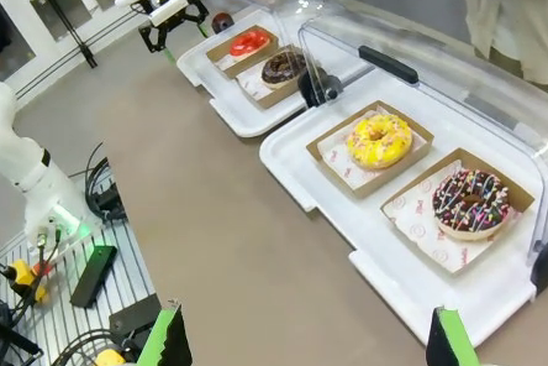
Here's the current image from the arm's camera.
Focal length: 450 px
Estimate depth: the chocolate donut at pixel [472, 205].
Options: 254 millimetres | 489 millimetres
489 millimetres
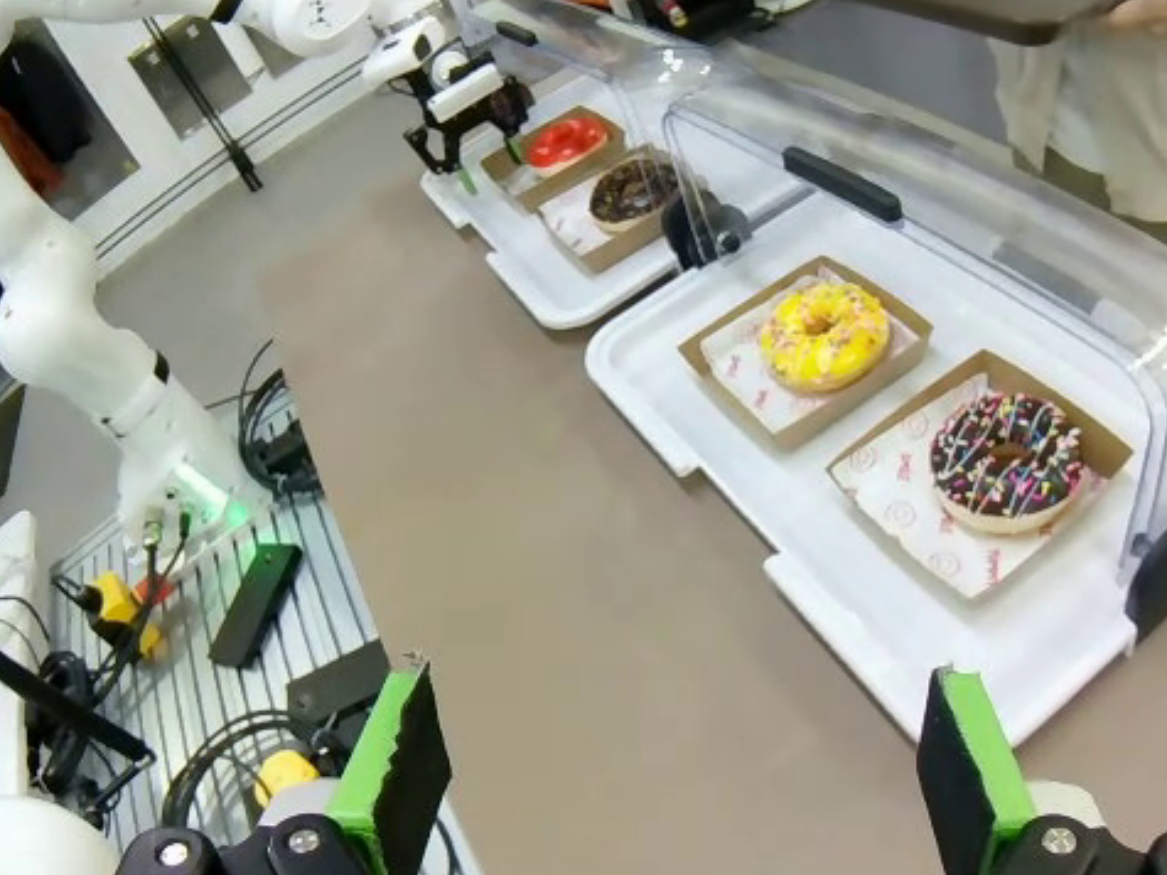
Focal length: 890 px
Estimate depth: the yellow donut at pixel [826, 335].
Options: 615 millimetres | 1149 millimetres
615 millimetres
